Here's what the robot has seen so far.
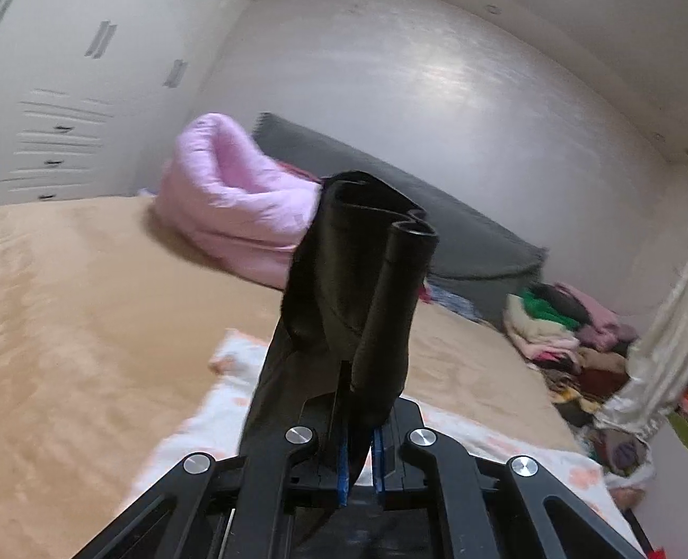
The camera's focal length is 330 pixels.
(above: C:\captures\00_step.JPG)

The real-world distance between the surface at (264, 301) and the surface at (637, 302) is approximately 266cm.
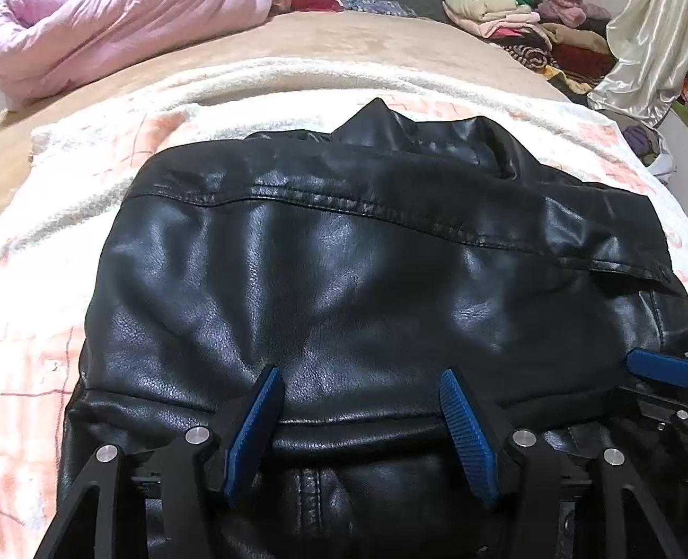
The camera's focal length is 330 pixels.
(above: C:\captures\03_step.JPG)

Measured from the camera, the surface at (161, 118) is 26cm away.
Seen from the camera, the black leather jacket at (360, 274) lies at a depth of 14cm.
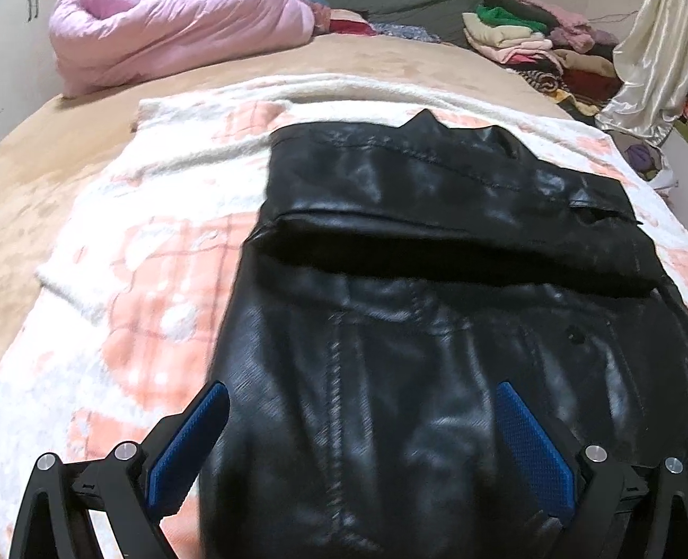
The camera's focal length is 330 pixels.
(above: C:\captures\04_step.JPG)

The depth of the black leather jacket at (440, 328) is 19cm.
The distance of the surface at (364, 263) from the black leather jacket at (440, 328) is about 7cm.
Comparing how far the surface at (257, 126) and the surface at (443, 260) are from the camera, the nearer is the surface at (443, 260).
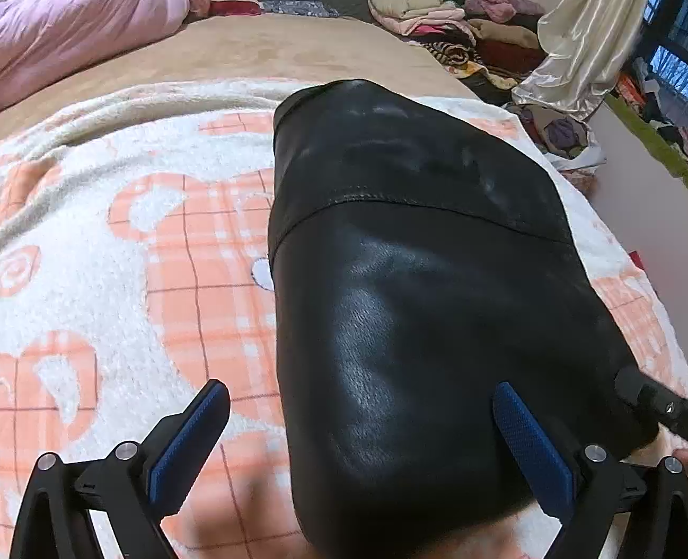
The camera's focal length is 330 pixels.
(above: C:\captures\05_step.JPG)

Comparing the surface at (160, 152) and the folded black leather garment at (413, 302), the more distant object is the surface at (160, 152).
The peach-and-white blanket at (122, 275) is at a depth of 20cm.
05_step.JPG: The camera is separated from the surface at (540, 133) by 119cm.
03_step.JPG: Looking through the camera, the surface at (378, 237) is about 16cm away.
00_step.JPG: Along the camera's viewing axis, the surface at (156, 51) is 151cm out.
